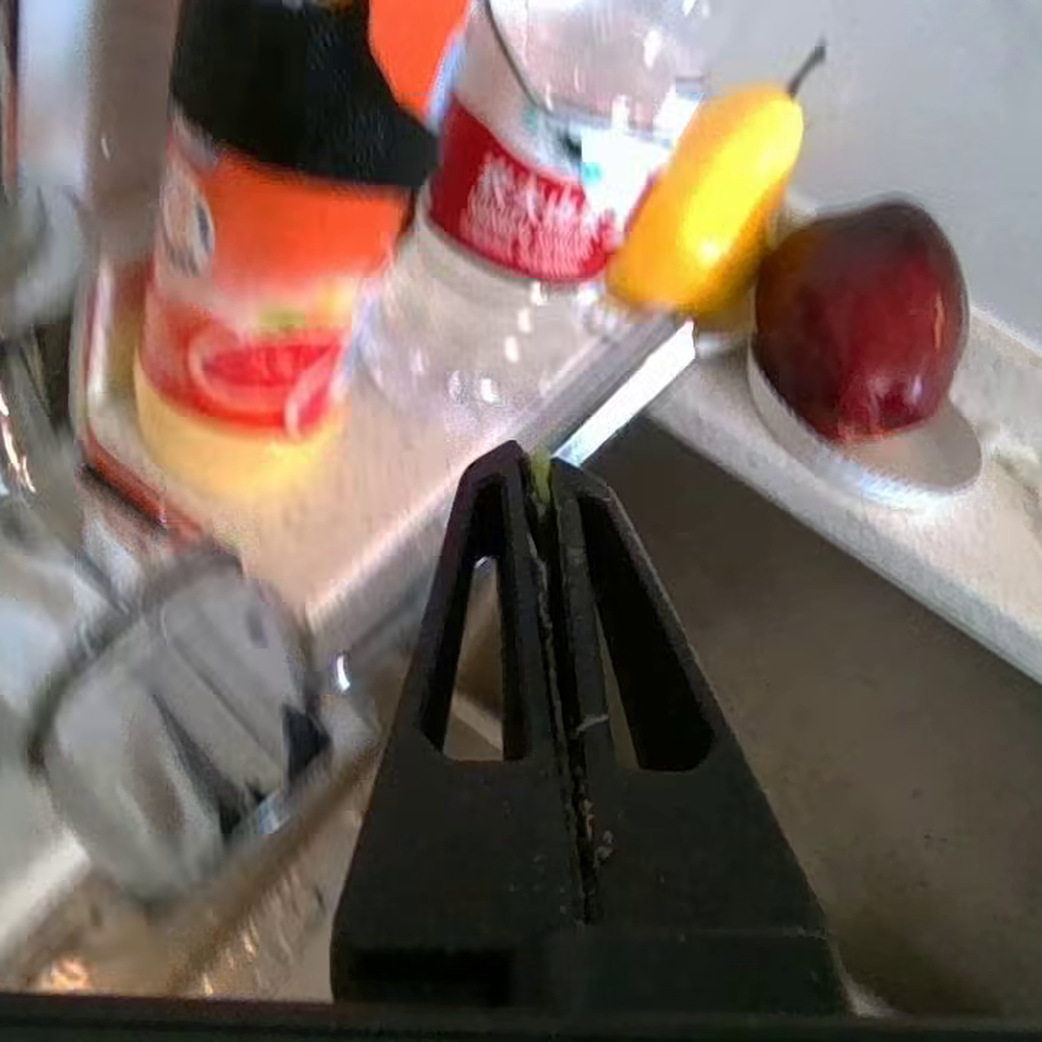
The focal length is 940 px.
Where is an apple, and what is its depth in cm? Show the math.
Position in the image: (858, 294)
Endpoints: (832, 215), (889, 433)
Size in pixels = √((889 - 832)² + (433 - 215)²) = 225 px
True size ≈ 8.9 cm
Depth = focal length × true size / size in pixels = 940 × 8.9 / 225 = 37.2 cm
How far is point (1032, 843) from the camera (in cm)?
39.9
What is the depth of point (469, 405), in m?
0.318
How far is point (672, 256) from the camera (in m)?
0.377
